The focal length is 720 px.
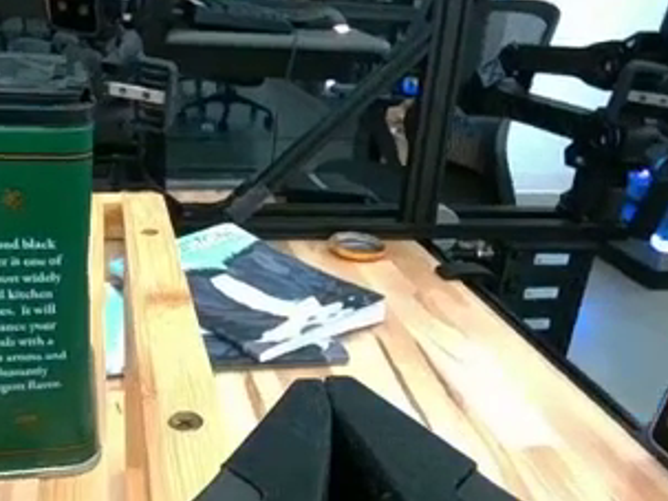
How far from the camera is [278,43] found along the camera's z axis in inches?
43.11

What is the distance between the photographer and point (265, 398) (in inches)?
19.95

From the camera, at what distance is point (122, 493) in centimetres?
15.0

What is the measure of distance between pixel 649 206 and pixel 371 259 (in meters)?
0.314

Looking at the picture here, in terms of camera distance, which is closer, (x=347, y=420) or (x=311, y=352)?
(x=347, y=420)

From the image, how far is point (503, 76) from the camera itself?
976 mm

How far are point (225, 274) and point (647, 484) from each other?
369mm

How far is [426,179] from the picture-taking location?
2.694 feet

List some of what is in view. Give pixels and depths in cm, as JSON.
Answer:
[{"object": "dark green box", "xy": [9, 270], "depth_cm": 12.8}]

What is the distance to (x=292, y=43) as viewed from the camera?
109.9 centimetres

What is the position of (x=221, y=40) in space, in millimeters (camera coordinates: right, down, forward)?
(-172, -313, 1074)

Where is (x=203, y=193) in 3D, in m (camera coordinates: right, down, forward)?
(-0.154, -0.067, 0.830)

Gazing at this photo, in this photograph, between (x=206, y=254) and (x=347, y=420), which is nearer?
(x=347, y=420)

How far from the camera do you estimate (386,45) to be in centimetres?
115.8

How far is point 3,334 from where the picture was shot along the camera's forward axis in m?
0.132

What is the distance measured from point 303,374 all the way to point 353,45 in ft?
2.374

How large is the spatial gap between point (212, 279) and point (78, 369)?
0.500 metres

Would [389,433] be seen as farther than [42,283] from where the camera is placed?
No
